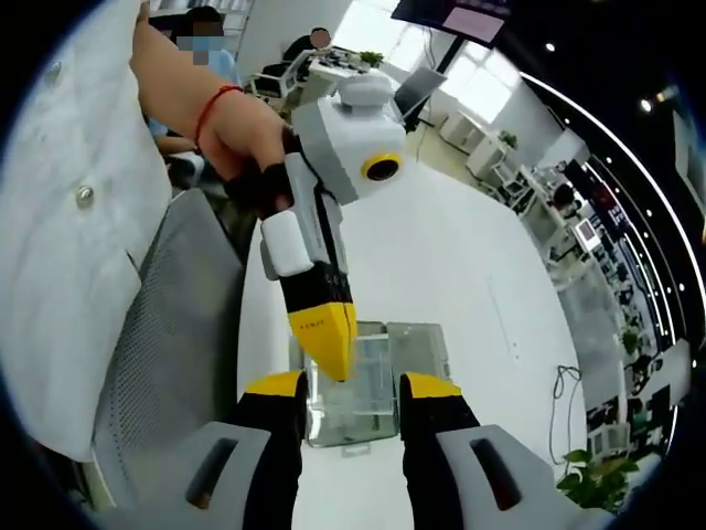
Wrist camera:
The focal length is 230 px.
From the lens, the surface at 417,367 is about 32.0 cm away.
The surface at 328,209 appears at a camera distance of 16.4 cm.
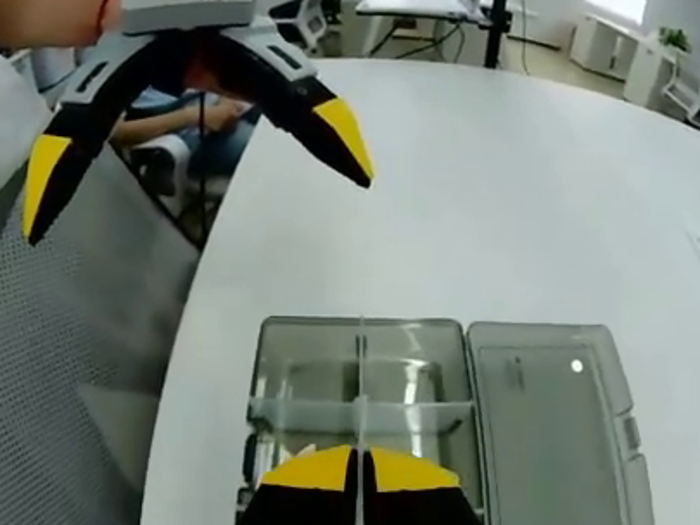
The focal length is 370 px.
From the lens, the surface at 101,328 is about 20.2 cm away.
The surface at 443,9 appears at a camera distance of 60.8 cm.
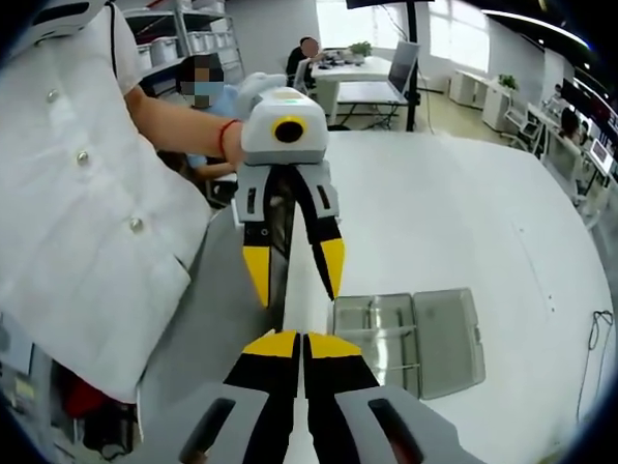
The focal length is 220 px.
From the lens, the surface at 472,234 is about 38.2 cm away.
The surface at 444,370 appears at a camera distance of 21.8 cm.
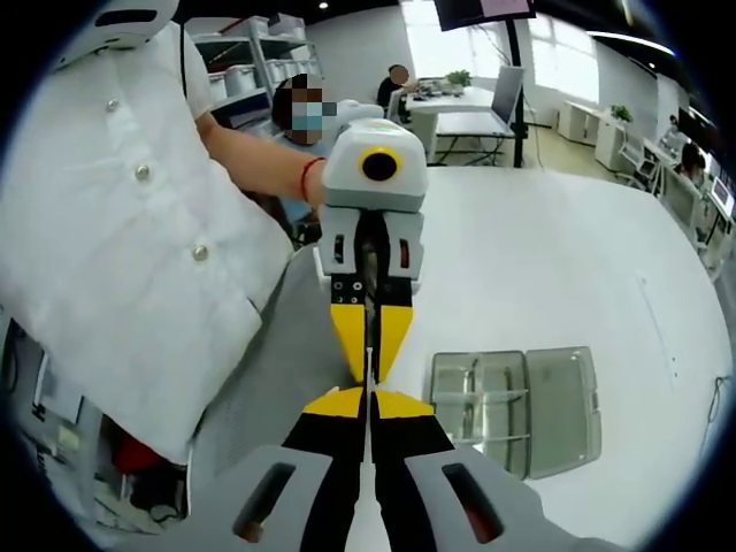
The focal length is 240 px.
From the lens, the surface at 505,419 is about 22.9 cm away.
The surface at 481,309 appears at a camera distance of 34.1 cm.
